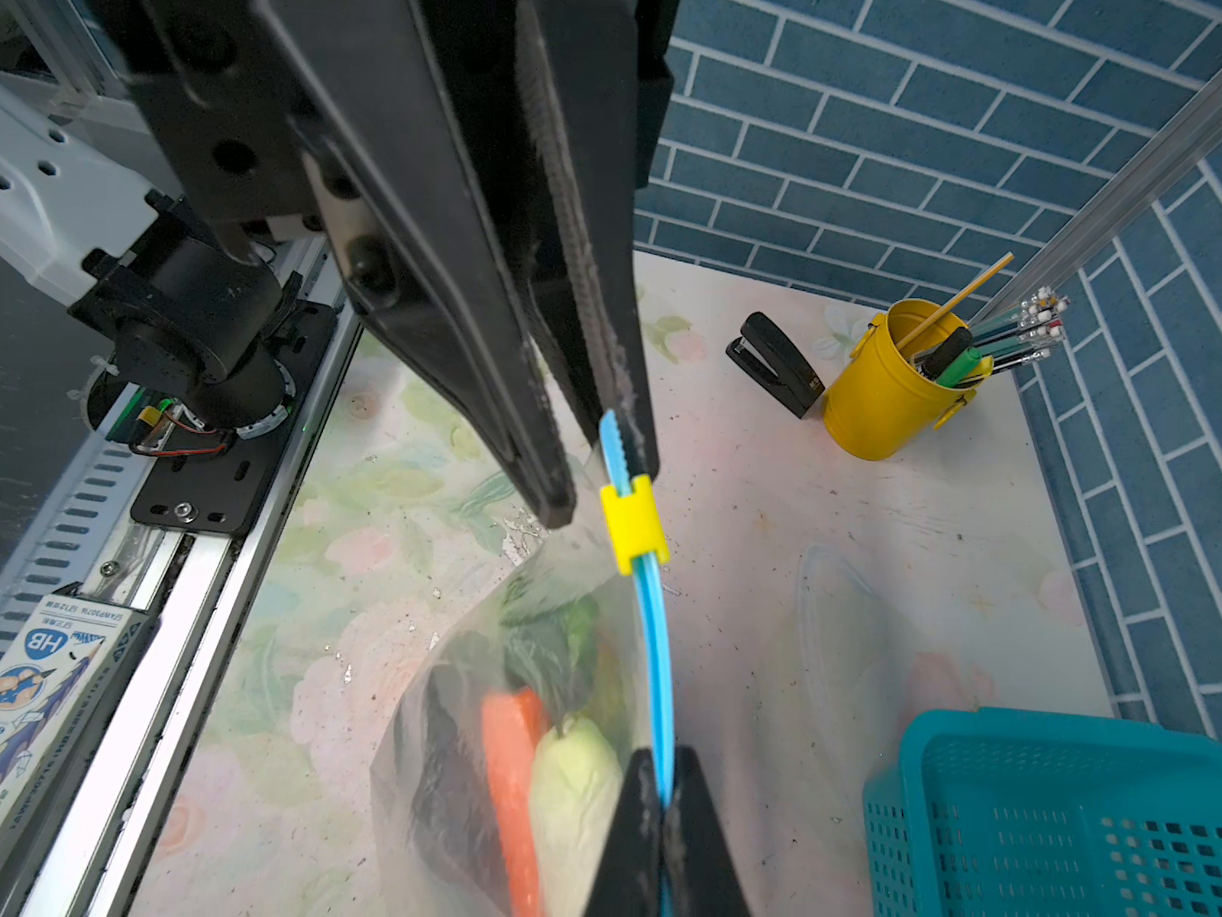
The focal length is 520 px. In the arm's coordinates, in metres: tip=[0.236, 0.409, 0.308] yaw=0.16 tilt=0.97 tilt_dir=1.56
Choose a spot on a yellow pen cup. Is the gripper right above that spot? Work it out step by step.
Yellow pen cup: at (885, 403)
Where the gripper would land: (542, 771)
Error right in the picture ≈ 0.269 m
Error up in the picture ≈ 0.271 m
Picture right, in the arm's axes = (cos(yaw), sin(yaw)) = (cos(0.16), sin(0.16)) = (0.987, 0.159)
Picture up, in the arm's axes = (-sin(yaw), cos(yaw)) = (-0.159, 0.987)
Move = error right * picture right + error up * picture up = 0.269 * (0.987, 0.159) + 0.271 * (-0.159, 0.987) = (0.222, 0.310) m
Target = tip + move = (0.236, 0.409) + (0.222, 0.310) = (0.458, 0.719) m
Length of the move = sqrt(0.222^2 + 0.310^2) = 0.381 m
Lined up (within 0.02 m)? 0.381 >= 0.02, so no
